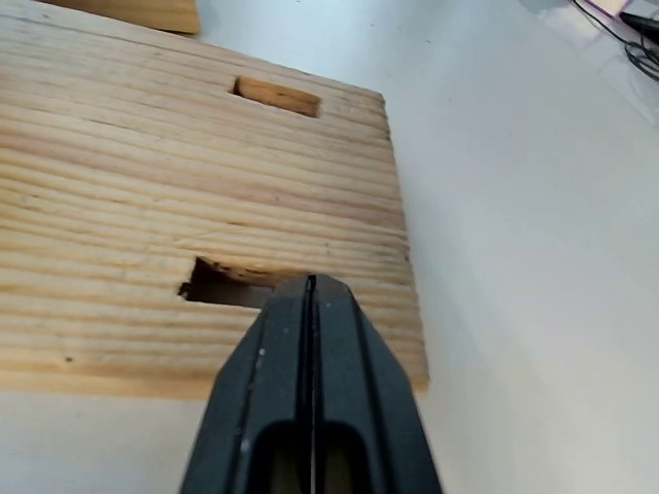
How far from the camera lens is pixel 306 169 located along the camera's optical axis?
0.398 feet

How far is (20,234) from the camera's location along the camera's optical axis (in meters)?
0.086

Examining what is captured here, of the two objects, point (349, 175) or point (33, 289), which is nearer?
point (33, 289)

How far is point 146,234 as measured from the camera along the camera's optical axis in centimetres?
9.5

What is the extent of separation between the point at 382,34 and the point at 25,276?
271mm

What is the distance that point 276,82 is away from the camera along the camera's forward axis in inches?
5.57

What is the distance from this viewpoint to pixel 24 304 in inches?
3.09

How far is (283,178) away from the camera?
4.59 inches

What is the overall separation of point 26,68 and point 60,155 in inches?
1.71

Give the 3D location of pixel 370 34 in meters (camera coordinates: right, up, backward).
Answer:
(0.038, 0.173, -0.235)

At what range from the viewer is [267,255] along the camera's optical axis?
0.101 m

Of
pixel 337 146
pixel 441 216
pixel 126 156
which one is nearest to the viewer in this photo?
pixel 126 156

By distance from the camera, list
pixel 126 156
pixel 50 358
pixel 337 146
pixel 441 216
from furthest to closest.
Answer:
pixel 441 216 → pixel 337 146 → pixel 126 156 → pixel 50 358

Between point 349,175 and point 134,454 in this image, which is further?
point 349,175

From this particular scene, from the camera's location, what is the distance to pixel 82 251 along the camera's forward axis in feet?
0.288

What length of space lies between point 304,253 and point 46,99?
10.4cm

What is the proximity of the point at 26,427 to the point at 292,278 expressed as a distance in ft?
0.264

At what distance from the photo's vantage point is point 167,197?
0.102 m

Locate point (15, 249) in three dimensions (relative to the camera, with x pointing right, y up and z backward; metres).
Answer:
(-0.082, 0.004, -0.083)

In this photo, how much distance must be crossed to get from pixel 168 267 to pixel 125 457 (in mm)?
51

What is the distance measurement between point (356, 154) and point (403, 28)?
0.199 m

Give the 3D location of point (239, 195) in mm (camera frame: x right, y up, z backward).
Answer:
(-28, 25, -109)

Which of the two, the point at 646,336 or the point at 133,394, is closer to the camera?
the point at 133,394
